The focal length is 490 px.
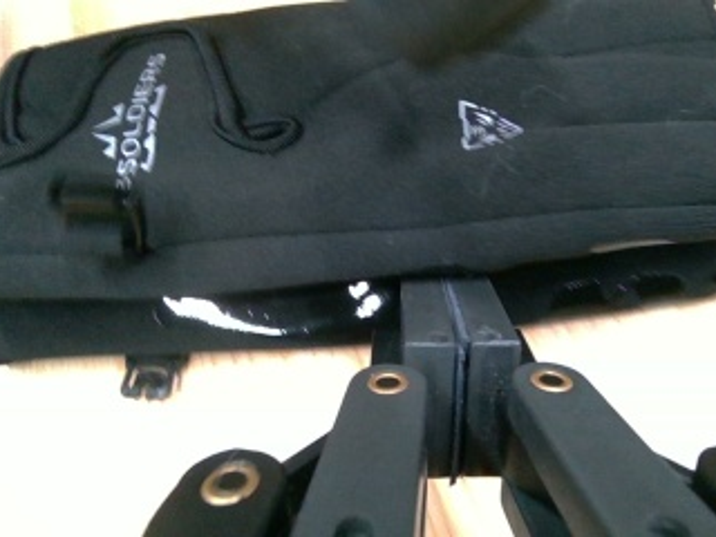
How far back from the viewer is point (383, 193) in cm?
8.9

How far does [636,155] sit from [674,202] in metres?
0.011

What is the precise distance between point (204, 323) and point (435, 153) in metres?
0.057

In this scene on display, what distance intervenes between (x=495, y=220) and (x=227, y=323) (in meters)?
0.057

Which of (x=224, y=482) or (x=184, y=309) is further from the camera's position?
(x=184, y=309)

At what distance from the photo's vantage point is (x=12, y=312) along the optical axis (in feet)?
0.352

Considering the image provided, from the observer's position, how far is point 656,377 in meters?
0.107

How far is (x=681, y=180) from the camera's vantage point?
0.277 ft

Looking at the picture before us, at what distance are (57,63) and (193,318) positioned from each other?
0.291 ft

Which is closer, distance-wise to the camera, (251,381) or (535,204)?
(535,204)

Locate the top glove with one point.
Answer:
(430, 144)

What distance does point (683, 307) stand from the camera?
0.102 m

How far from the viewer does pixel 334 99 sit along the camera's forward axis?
4.05 inches

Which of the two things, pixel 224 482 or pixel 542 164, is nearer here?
pixel 224 482

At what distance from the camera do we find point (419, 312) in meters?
0.079

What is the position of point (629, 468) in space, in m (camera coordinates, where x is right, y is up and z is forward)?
(0.028, -0.021, 0.048)

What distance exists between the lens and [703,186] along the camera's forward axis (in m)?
0.084

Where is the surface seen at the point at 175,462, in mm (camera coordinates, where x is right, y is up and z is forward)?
(-40, -43, 112)
